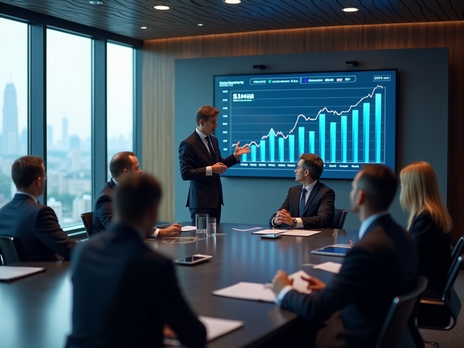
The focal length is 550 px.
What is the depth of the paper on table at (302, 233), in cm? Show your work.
Endpoints: (279, 234), (321, 231)
Physical size ≈ 31.7 cm
Apparent size = √((321 − 279)² + (234 − 231)²) = 42 px
Distance = focal length × physical size ÷ apparent size = 550 × 31.7 ÷ 42 = 415.1 cm
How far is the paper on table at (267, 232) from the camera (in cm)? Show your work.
Endpoints: (252, 232), (286, 231)
Physical size ≈ 26.1 cm
Apparent size = √((286 − 252)² + (232 − 231)²) = 34 px
Distance = focal length × physical size ÷ apparent size = 550 × 26.1 ÷ 34 = 422.2 cm
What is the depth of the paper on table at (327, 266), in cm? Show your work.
Endpoints: (314, 266), (338, 271)
Physical size ≈ 13.6 cm
Apparent size = √((338 − 314)² + (271 − 266)²) = 25 px
Distance = focal length × physical size ÷ apparent size = 550 × 13.6 ÷ 25 = 299.2 cm
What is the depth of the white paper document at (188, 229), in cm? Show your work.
Endpoints: (181, 229), (196, 227)
Physical size ≈ 12.3 cm
Apparent size = √((196 − 181)² + (229 − 227)²) = 15 px
Distance = focal length × physical size ÷ apparent size = 550 × 12.3 ÷ 15 = 451.0 cm
